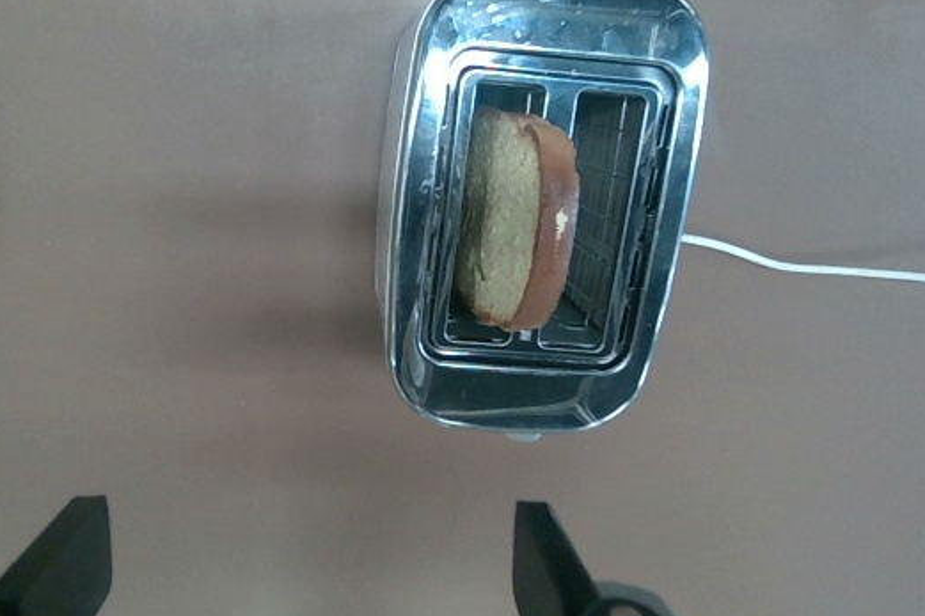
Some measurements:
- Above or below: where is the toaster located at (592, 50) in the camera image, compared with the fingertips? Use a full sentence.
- The toaster located at (592, 50) appears above the fingertips in the camera image.
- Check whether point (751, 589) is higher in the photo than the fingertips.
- No.
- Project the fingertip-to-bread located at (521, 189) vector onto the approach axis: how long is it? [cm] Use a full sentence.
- Along the tool axis, the bread located at (521, 189) sits beyond the tool tip by 16.7 centimetres.
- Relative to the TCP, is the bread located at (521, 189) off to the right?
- yes
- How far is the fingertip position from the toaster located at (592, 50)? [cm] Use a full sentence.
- The toaster located at (592, 50) lies roughly 27.0 centimetres from the fingertips.
